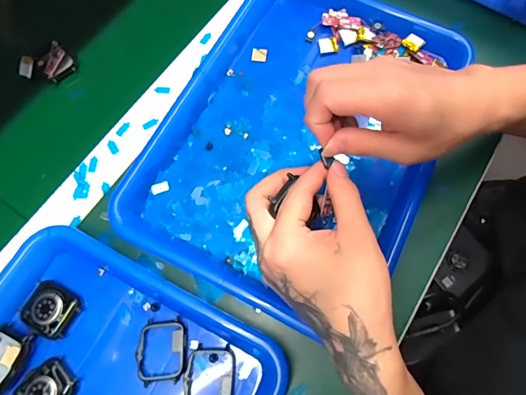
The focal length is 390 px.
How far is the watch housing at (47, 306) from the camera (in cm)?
32.9
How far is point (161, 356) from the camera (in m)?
0.314
